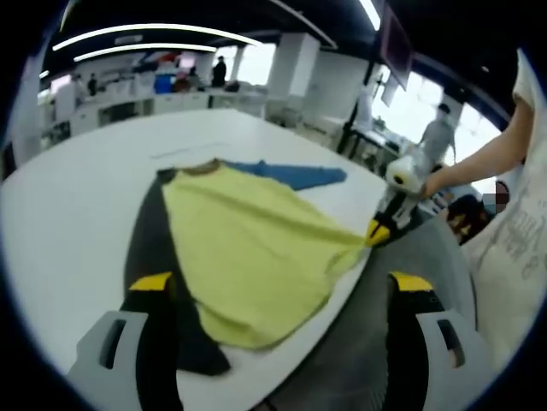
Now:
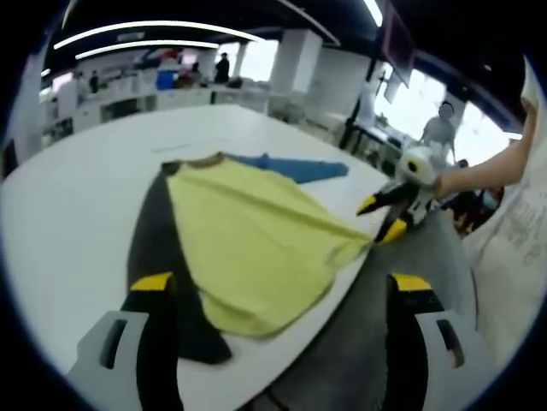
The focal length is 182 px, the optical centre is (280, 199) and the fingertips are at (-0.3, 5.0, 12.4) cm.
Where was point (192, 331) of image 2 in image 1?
[190, 341]
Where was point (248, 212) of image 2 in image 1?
[244, 221]
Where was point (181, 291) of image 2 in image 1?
[179, 299]
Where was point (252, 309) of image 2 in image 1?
[249, 321]
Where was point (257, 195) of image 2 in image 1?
[254, 203]
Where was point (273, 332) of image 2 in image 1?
[272, 344]
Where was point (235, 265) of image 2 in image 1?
[231, 275]
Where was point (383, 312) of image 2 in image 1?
[383, 315]
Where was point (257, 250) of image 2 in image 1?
[254, 260]
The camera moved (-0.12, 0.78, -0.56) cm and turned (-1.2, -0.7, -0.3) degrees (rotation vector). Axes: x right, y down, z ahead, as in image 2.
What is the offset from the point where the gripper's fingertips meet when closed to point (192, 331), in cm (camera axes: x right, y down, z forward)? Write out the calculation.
Same point in image 1: (190, 341)
Lens distortion: too large to triangulate
Estimated depth ≈ 13.7 cm
Right of the camera ≈ -9.3 cm
Down from the camera ≈ 13.9 cm
From the fingertips = (right, down, depth) - fingertips = (-9.3, 13.9, 13.7) - (-0.3, 5.0, 12.4) = (-9.0, 8.9, 1.3) cm
Would the fingertips close on that exact spot? no
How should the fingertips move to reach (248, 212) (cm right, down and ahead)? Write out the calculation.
Same point in image 1: (244, 221)
Lens distortion: small
Without the rotation = (244, 221) rotated by (1.2, 0.7, 0.3) degrees = (246, 217)
Shift in y = 217 - 212 = 5 px, too small to triangulate
Estimated depth ≈ 32.3 cm
Right of the camera ≈ -5.8 cm
Down from the camera ≈ 2.4 cm
From the fingertips = (right, down, depth) - fingertips = (-5.8, 2.4, 32.3) - (-0.3, 5.0, 12.4) = (-5.5, -2.6, 19.9) cm
Would the fingertips close on that exact spot? no
